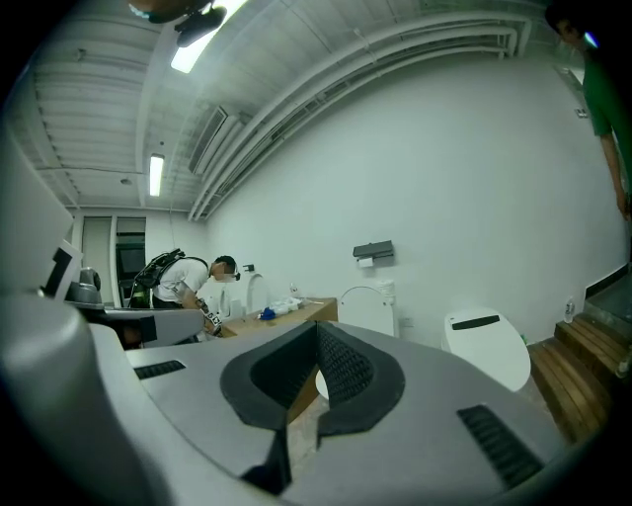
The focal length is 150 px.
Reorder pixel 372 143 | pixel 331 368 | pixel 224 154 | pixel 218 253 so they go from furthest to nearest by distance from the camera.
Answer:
pixel 218 253 → pixel 224 154 → pixel 372 143 → pixel 331 368

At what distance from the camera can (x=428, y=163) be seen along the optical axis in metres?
0.816

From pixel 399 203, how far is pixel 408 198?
7.2 cm

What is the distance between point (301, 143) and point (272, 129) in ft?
1.400

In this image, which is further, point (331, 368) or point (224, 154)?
point (224, 154)

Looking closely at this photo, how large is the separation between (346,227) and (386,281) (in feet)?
1.828

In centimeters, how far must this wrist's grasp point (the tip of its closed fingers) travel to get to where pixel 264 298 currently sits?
156.6

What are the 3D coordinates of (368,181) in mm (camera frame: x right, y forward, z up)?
(403, 1078, 528)

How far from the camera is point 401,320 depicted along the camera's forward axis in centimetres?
99.0

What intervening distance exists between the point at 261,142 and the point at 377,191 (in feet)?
5.233

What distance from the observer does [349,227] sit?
120.3cm

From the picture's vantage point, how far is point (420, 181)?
0.865 meters

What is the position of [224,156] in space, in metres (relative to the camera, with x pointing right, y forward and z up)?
(-1.212, 1.596, 1.210)

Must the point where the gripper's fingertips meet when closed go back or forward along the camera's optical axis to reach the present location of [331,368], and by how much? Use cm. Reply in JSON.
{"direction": "back", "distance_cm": 2.6}

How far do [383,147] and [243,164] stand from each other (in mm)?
1966

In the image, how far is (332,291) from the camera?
1.335 m

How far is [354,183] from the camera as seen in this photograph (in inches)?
45.24

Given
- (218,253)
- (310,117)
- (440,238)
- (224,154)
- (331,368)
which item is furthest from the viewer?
(218,253)

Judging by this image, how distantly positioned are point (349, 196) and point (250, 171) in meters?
1.639

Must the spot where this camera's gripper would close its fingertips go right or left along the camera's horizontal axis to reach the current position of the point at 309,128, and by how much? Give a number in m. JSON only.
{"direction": "left", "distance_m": 0.076}

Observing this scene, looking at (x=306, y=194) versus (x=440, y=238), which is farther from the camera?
(x=306, y=194)

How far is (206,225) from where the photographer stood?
344.7cm

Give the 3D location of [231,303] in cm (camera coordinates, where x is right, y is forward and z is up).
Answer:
(-127.6, 198.3, -82.0)

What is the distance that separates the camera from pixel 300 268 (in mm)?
1542

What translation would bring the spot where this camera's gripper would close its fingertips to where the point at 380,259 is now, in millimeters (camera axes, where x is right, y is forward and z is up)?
(484, 967, -26)

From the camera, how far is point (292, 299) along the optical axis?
4.217 feet

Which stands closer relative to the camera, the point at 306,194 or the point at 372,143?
the point at 372,143
